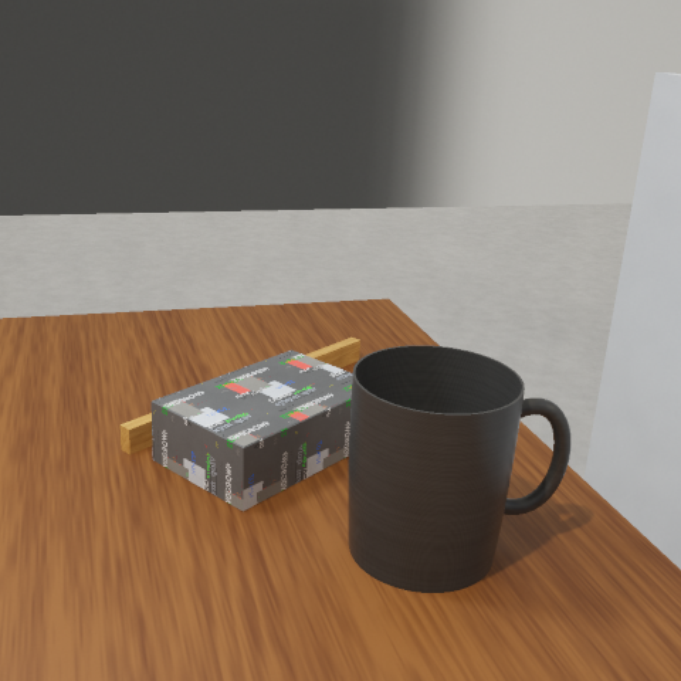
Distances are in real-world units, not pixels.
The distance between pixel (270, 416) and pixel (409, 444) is 15 cm.
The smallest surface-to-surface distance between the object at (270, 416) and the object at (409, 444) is 6 cm.
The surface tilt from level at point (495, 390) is 90 degrees.
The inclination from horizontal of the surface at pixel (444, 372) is 90 degrees.
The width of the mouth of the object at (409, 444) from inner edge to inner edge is 9 cm.
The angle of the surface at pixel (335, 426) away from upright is 0 degrees.
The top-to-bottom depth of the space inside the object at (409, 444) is 11 cm.
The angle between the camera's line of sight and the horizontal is 21 degrees.
